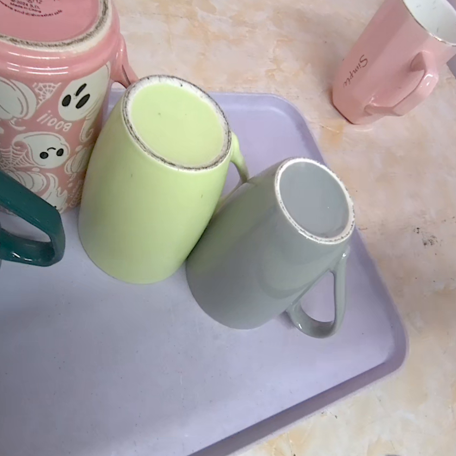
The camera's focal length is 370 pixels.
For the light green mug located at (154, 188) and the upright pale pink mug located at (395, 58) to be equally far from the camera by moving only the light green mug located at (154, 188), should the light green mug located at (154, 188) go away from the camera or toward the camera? away from the camera
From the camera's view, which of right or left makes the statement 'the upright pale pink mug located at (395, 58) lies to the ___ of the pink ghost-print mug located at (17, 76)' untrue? left
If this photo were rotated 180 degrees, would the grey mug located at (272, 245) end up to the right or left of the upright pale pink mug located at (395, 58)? right
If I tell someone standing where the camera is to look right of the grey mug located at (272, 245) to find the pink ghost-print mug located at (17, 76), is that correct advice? no
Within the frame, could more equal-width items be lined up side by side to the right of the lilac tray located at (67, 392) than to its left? yes
